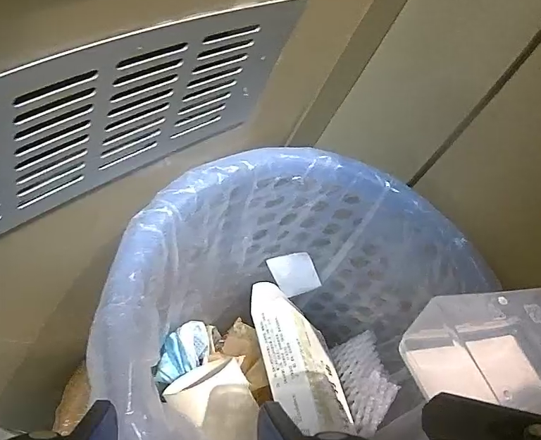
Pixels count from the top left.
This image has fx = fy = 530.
I need the actual distance from the spot at (359,259) to the spot at (506,52), not the on-screen one. 16.6 centimeters or so.
Which one is closer up, the spot at (424,345) or the spot at (341,371)? Going with the spot at (424,345).
please estimate depth for the spot at (359,259) I'd say 34.9 centimeters.
Which of these two is further from the camera: the spot at (485,27), the spot at (456,234)? The spot at (456,234) is further away.
What's the z-distance of the spot at (506,52) from the camera? About 25.2 centimeters from the camera.
